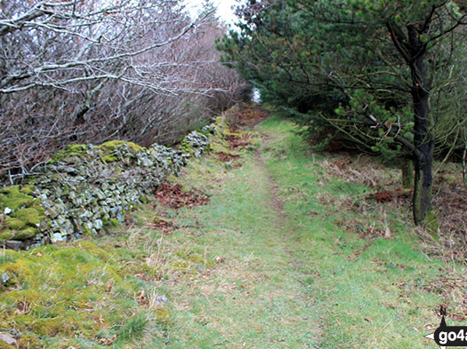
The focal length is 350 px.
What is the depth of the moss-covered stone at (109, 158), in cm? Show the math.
Edges: (101, 159), (117, 156)
Actual size ~ 34.2 cm
Apparent size = sqrt((117 - 101)**2 + (159 - 156)**2) = 16 px
Distance = focal length * actual size / apparent size = 350 * 34.2 / 16 = 748.1 cm
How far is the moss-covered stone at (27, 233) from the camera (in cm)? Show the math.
Edges: (12, 236), (38, 230)
Actual size ~ 33.8 cm
Apparent size = sqrt((38 - 12)**2 + (236 - 230)**2) = 27 px
Distance = focal length * actual size / apparent size = 350 * 33.8 / 27 = 438.1 cm
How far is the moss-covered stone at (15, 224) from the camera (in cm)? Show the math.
Edges: (5, 222), (25, 224)
Actual size ~ 26.2 cm
Apparent size = sqrt((25 - 5)**2 + (224 - 222)**2) = 20 px
Distance = focal length * actual size / apparent size = 350 * 26.2 / 20 = 458.5 cm
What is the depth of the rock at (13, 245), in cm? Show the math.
Edges: (4, 243), (22, 245)
Actual size ~ 21.9 cm
Apparent size = sqrt((22 - 4)**2 + (245 - 243)**2) = 18 px
Distance = focal length * actual size / apparent size = 350 * 21.9 / 18 = 425.8 cm
